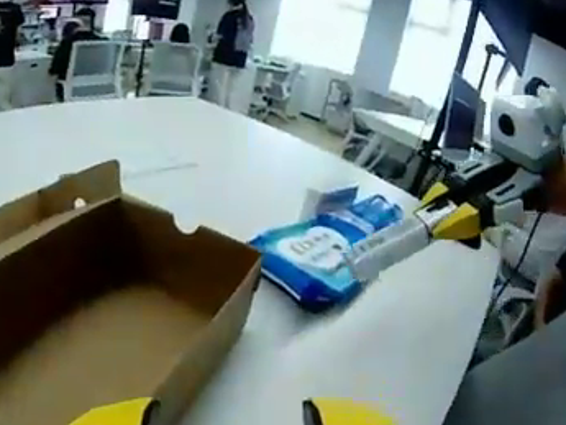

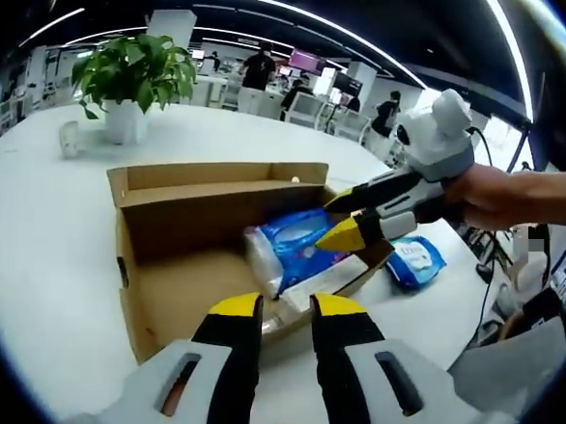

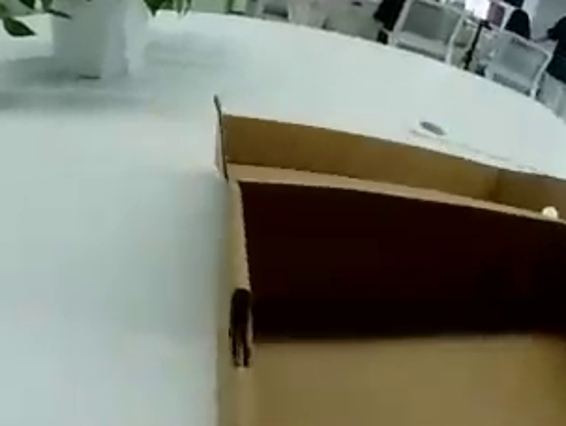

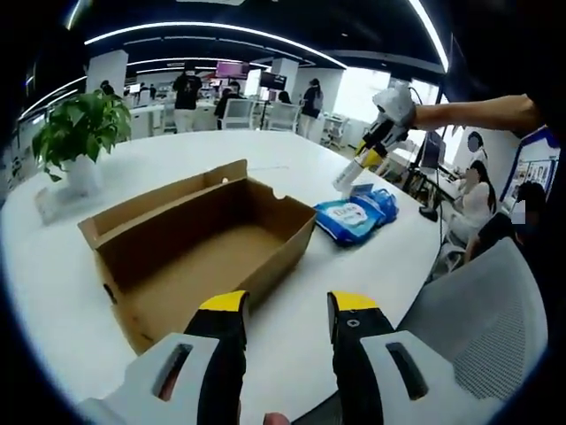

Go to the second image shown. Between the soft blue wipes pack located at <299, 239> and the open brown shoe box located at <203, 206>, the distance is 11.7 centimetres.
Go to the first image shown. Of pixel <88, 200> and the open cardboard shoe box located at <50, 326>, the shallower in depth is the open cardboard shoe box located at <50, 326>.
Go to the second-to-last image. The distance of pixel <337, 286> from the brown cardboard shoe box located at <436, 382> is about 7.7 centimetres.
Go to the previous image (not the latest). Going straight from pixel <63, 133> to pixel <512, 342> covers 43.3 centimetres.
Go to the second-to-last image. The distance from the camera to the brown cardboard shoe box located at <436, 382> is 19.1 centimetres.
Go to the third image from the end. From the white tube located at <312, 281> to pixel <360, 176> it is 59.3 centimetres.
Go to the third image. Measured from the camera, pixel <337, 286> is 21.1 centimetres away.
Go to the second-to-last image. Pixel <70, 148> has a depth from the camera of 33.4 centimetres.
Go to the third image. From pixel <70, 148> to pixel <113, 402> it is 25.8 centimetres.
